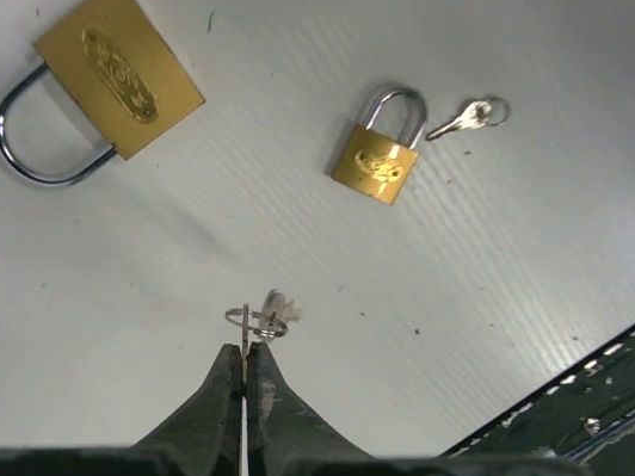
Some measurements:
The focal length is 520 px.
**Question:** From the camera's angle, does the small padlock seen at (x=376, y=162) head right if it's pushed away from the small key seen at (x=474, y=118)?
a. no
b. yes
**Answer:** a

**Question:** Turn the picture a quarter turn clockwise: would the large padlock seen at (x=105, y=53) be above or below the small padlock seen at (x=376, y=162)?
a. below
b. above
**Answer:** b

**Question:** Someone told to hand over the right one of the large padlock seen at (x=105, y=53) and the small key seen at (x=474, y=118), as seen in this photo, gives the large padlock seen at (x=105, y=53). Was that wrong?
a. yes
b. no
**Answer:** a

